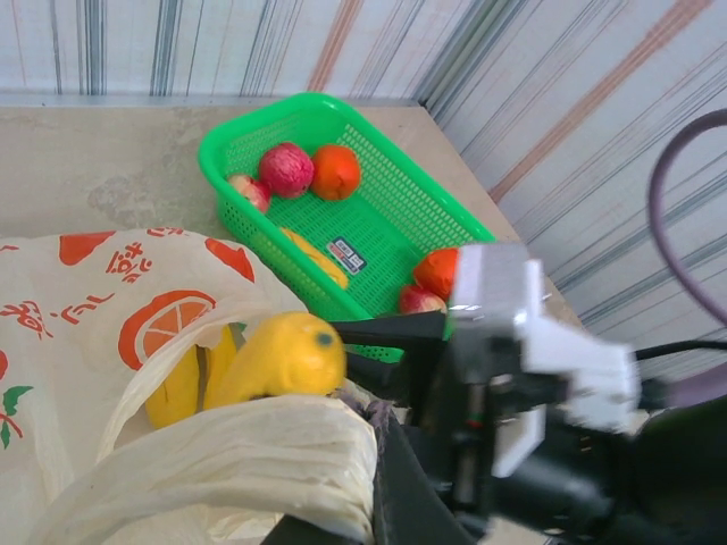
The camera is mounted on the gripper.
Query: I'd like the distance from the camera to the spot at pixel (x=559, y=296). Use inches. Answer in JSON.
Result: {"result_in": 30.4}
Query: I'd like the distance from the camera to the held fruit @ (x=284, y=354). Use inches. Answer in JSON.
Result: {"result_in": 7.2}
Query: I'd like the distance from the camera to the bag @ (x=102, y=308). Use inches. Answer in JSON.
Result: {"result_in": 10.8}
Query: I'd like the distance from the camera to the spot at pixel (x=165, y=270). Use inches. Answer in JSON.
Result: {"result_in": 11.0}
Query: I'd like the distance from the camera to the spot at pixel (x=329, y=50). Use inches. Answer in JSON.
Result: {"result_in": 28.6}
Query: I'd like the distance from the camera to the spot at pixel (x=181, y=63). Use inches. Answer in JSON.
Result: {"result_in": 24.0}
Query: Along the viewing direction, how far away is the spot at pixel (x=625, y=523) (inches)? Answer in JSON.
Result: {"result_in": 6.9}
